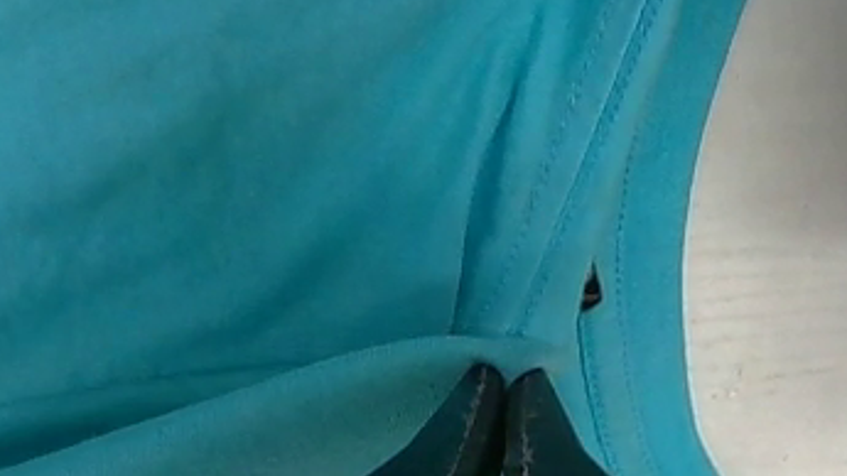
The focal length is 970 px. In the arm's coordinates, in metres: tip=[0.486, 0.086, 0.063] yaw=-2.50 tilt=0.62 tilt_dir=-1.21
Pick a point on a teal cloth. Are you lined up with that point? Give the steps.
Teal cloth: at (170, 153)
Where the gripper would land, going straight down: (476, 316)
Gap right in the image ≈ -0.052 m
Gap up in the image ≈ 0.032 m
Image right, in the arm's axes = (cos(yaw), sin(yaw)) = (cos(-2.50), sin(-2.50)) = (-0.801, -0.598)
Image up, in the arm's axes = (-sin(yaw), cos(yaw)) = (0.598, -0.801)
Move = gap right × image right + gap up × image up = -0.052 × (-0.801, -0.598) + 0.032 × (0.598, -0.801) = (0.061, 0.005) m
New position = tip + move = (0.486, 0.086) + (0.061, 0.005) = (0.547, 0.091) m
Distance to move = √(0.061² + 0.005²) = 0.061 m
Lined up (within 0.02 m)? 0.061 ≥ 0.02, so no
